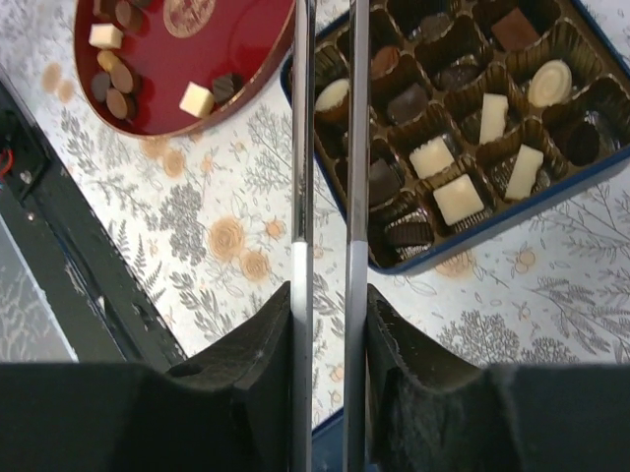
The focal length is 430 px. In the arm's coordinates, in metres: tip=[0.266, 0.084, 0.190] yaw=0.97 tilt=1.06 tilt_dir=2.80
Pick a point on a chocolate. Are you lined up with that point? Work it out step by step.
Chocolate: at (407, 105)
Where the gripper would land if lowered vertically: (435, 294)
Offset right in the image: about -0.010 m
Offset up in the image: about 0.137 m
Image right, in the arm's axes = (cos(yaw), sin(yaw)) = (cos(0.97), sin(0.97)) = (0.565, 0.825)
Image up, in the arm's axes = (-sin(yaw), cos(yaw)) = (-0.825, 0.565)
Move = offset right * image right + offset up * image up = -0.010 * (0.565, 0.825) + 0.137 * (-0.825, 0.565) = (-0.119, 0.069) m
Goal = tip + move = (0.266, 0.084) + (-0.119, 0.069) = (0.147, 0.153) m
Distance to move = sqrt((-0.119)^2 + 0.069^2) = 0.138 m
Lined up (within 0.02 m)? 0.138 >= 0.02, so no
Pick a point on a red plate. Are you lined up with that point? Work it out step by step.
Red plate: at (236, 31)
Where the gripper would land if lowered vertically: (435, 294)
Offset right in the image: about -0.179 m
Offset up in the image: about 0.252 m
Image right, in the arm's axes = (cos(yaw), sin(yaw)) = (cos(0.97), sin(0.97)) = (0.565, 0.825)
Image up, in the arm's axes = (-sin(yaw), cos(yaw)) = (-0.825, 0.565)
Move = offset right * image right + offset up * image up = -0.179 * (0.565, 0.825) + 0.252 * (-0.825, 0.565) = (-0.309, -0.005) m
Goal = tip + move = (0.266, 0.084) + (-0.309, -0.005) = (-0.043, 0.079) m
Distance to move = sqrt((-0.309)^2 + (-0.005)^2) = 0.309 m
Lined up (within 0.02 m)? 0.309 >= 0.02, so no
